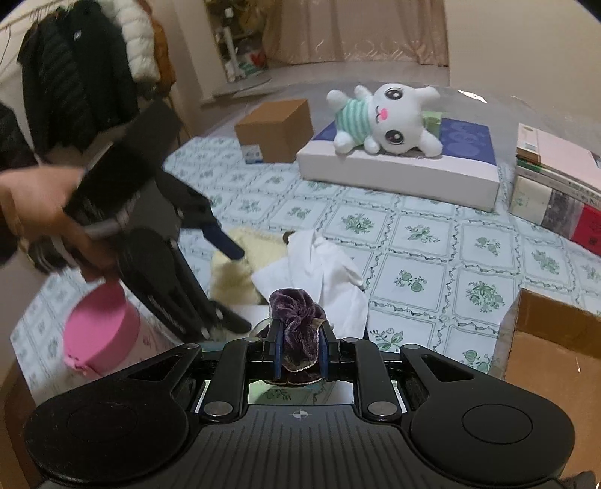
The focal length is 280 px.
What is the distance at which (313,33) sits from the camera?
4.992 feet

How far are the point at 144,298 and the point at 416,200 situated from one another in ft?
1.30

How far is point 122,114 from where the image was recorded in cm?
83.4

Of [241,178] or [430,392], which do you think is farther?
[241,178]

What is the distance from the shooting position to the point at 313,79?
4.211 ft

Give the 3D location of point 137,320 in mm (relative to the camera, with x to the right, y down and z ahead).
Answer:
(-145, 53, 218)

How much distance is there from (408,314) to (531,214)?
0.28 m

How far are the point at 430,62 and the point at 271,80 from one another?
1.00m

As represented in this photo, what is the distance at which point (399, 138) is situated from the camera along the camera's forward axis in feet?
1.25

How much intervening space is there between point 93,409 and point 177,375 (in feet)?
0.09

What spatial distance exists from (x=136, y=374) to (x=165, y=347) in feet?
0.71

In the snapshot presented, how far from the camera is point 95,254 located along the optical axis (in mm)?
158

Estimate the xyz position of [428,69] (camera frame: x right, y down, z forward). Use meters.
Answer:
(0.730, -1.082, 1.204)

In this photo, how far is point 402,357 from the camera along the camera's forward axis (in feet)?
0.27

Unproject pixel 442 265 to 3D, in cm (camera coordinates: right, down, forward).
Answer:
(17.9, 0.7, 32.1)

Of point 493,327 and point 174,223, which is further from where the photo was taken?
point 493,327

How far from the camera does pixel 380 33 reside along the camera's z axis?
1343mm

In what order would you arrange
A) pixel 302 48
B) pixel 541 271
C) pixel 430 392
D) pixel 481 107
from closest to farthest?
pixel 430 392 < pixel 541 271 < pixel 481 107 < pixel 302 48

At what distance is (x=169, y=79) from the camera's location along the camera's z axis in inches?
39.45

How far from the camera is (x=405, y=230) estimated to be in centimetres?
37.6

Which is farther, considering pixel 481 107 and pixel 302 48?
pixel 302 48

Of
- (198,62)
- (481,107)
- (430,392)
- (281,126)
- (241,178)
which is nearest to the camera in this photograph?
(430,392)

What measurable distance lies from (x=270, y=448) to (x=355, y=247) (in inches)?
13.46
